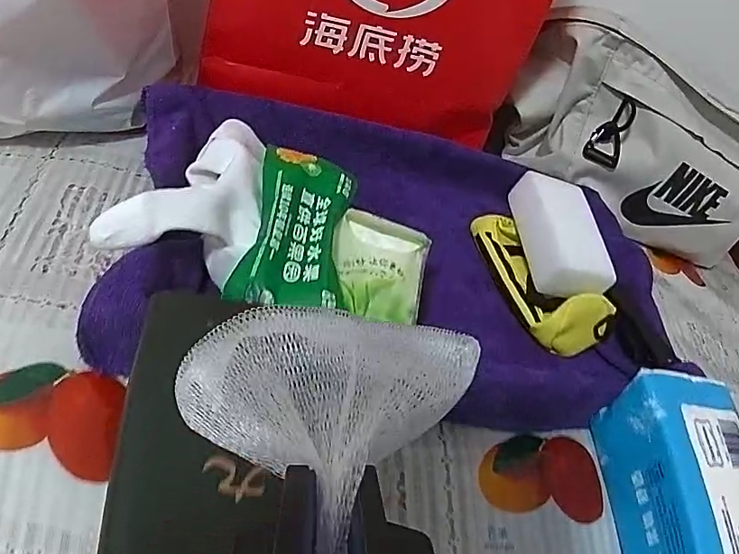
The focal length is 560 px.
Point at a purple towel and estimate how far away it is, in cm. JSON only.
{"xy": [531, 380], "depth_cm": 26.4}
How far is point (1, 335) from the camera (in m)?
0.233
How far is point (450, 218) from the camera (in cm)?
38.1
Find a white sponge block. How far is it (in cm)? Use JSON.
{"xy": [562, 228], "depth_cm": 31.5}
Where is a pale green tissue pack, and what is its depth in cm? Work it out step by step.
Position in the image: (382, 273)
Opposite edges: (334, 259), (422, 274)
Apparent size = sqrt((422 - 334)^2 + (274 - 259)^2) = 89 px
Real size ≈ 4.5 cm
Distance = focal length * real size / apparent size = 560 * 4.5 / 89 = 28.3 cm
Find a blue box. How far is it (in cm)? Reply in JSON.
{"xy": [697, 528], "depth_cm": 20.8}
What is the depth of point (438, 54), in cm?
34.2
